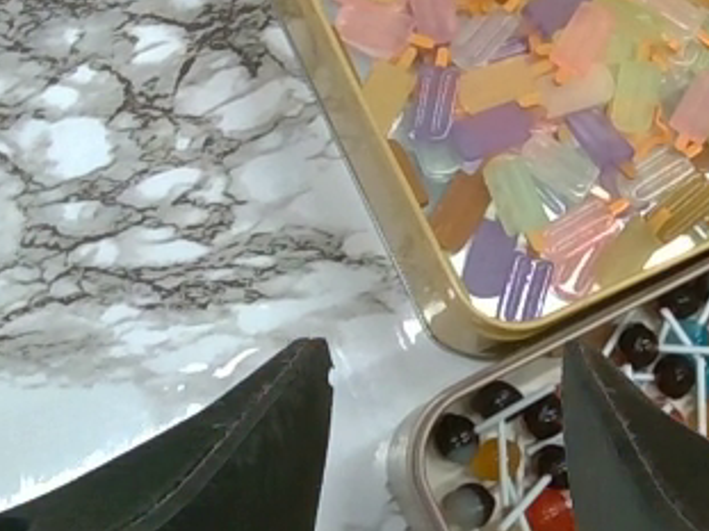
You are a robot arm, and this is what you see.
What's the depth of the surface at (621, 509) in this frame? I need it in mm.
84

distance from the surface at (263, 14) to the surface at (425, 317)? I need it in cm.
12.2

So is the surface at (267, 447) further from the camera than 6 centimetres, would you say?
yes

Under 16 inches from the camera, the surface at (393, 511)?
yes

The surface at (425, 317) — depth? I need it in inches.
11.7

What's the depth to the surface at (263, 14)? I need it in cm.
32.0

